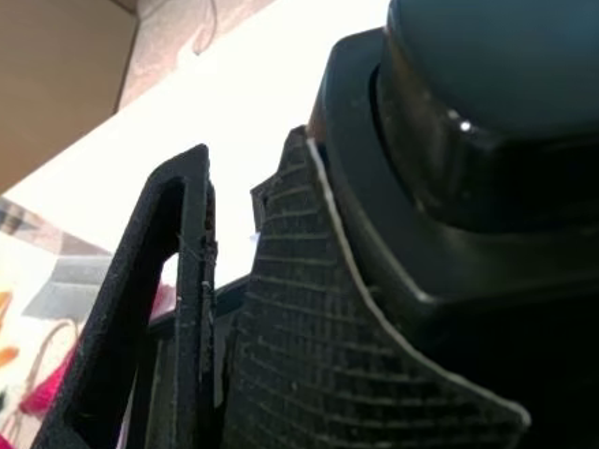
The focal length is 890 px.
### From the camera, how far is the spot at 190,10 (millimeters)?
Maybe 2875 mm.

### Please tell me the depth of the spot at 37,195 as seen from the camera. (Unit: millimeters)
Somewhere near 778 mm.

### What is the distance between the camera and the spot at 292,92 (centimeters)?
Somewhere near 55.4 cm.

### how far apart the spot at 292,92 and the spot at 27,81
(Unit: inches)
About 92.6 in apart.

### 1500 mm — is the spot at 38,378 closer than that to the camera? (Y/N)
Y

